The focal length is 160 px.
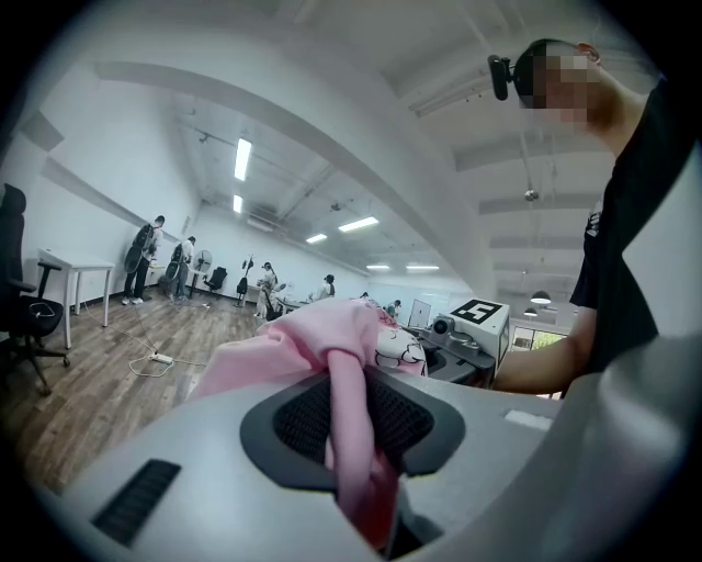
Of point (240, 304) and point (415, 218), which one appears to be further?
point (240, 304)

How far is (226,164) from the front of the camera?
2.763 metres

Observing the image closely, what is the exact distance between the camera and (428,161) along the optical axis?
5.610ft

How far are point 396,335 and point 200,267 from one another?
6.526 meters

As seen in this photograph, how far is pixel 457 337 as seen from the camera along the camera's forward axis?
15.2cm

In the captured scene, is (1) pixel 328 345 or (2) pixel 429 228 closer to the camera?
(1) pixel 328 345

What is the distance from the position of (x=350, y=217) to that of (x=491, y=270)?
4.867 meters

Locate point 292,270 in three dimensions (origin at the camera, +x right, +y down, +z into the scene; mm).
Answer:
(-2167, -455, 6010)

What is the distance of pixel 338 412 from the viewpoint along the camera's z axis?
9.1cm

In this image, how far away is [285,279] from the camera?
5.903 meters

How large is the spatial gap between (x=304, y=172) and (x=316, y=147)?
99.45 inches

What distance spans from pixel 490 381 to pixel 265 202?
18.903 ft

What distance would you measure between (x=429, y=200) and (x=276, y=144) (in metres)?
2.739

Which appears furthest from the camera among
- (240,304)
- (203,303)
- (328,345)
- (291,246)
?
(291,246)

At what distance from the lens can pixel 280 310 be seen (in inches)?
135.97

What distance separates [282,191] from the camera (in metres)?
3.871

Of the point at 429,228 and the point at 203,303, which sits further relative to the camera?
the point at 203,303

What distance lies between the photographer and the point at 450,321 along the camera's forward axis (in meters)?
0.167

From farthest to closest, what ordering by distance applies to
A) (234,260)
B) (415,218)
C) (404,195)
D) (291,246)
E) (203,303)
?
1. (291,246)
2. (234,260)
3. (203,303)
4. (415,218)
5. (404,195)

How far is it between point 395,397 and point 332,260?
6.524 metres

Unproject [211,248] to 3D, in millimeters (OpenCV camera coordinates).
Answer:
(-4622, -1136, 4522)

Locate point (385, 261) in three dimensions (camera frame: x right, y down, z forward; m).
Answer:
(1.432, -0.850, 6.615)

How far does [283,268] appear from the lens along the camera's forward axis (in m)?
5.848
